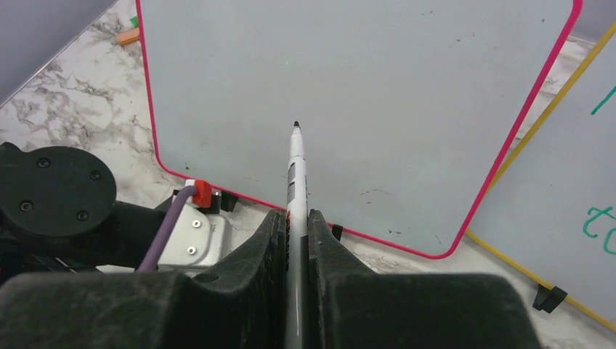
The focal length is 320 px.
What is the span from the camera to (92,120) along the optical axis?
54.6cm

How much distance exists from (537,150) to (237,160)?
346 millimetres

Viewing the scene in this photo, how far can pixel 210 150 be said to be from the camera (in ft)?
1.364

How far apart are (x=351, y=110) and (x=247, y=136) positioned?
0.431 feet

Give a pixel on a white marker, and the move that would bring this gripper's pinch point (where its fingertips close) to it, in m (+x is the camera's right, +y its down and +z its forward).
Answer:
(296, 160), offset (-0.002, -0.028, 0.022)

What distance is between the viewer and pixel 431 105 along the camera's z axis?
0.303 m

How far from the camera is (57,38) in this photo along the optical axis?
25.59 inches

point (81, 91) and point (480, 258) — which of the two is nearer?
point (480, 258)

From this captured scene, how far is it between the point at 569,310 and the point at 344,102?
1.202ft

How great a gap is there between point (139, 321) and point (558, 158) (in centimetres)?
40.7

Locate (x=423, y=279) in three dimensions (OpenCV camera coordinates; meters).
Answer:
(0.012, 0.011, 0.033)

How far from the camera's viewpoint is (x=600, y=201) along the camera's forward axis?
1.040 ft

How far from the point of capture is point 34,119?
557 mm

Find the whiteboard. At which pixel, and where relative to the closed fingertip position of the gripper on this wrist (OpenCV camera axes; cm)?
[363, 73], offset (5.8, -12.1, 16.1)

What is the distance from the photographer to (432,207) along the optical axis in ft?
1.161

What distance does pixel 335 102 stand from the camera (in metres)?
0.336

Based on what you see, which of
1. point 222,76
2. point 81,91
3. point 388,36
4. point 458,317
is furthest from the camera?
point 81,91

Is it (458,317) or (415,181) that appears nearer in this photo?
(458,317)

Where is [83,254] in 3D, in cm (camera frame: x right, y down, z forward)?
(-15.9, 5.5, 21.9)
